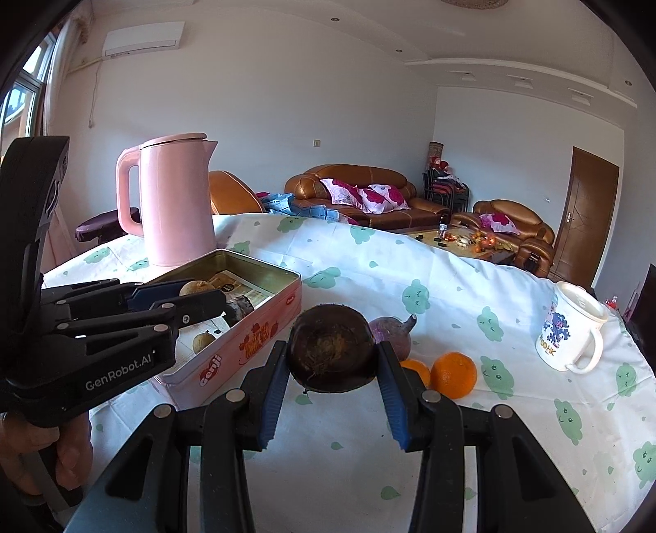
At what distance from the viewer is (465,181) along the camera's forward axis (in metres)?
3.59

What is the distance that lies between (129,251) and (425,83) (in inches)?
190.74

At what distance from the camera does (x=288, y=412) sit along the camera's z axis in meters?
0.18

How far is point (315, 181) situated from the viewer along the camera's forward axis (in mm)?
2502

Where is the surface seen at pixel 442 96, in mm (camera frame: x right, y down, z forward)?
(2037, -3397, 3345)

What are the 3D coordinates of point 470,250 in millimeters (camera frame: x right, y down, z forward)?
(1019, -232, 1631)

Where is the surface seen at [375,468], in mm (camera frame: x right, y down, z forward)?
(32, 134, 144)

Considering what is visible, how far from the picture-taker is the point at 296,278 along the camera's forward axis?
30.4cm

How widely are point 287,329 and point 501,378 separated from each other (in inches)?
9.94

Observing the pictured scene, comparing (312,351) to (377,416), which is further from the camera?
(377,416)

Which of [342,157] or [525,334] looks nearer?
[525,334]

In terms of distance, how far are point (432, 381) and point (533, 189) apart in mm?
4211

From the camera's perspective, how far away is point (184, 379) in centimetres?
15.6

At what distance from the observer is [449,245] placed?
5.459 feet

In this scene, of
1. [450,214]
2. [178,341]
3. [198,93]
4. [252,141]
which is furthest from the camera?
[450,214]

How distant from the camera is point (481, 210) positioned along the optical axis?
319.7 centimetres

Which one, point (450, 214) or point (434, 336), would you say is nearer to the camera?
point (434, 336)

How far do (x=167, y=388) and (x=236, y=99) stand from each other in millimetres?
2681

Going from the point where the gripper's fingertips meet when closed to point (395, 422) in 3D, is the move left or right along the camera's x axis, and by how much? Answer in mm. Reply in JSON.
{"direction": "right", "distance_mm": 22}

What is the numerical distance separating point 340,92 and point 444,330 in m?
3.26

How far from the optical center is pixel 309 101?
233.2cm

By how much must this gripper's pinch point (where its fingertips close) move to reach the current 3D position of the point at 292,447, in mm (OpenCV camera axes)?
(-29, 85, 26)

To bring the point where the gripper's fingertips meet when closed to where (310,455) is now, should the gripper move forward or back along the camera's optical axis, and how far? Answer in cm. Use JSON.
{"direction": "forward", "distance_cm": 2.2}

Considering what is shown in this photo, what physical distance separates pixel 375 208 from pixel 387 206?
0.740ft

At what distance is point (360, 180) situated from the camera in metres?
2.89

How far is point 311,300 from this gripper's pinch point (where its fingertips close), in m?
0.21

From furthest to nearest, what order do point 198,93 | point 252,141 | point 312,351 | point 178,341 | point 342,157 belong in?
point 342,157 > point 252,141 > point 198,93 > point 178,341 > point 312,351
